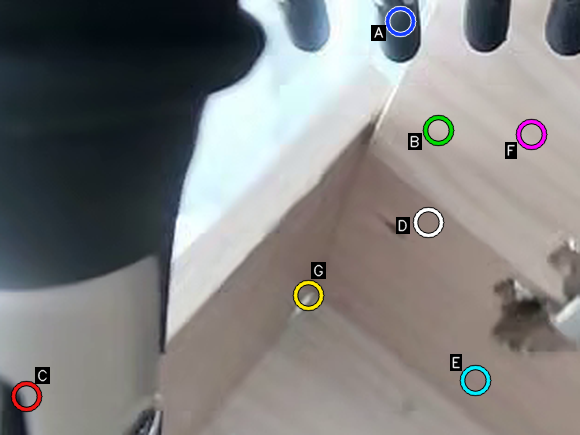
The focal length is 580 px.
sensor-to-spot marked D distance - 32.0 cm.
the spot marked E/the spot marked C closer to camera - The spot marked C.
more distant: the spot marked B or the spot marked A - The spot marked B.
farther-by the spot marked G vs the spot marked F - 28.3 cm.
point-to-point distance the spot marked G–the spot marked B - 27.6 cm.
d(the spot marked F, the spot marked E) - 26.1 cm.
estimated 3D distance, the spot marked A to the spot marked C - 12.4 cm.
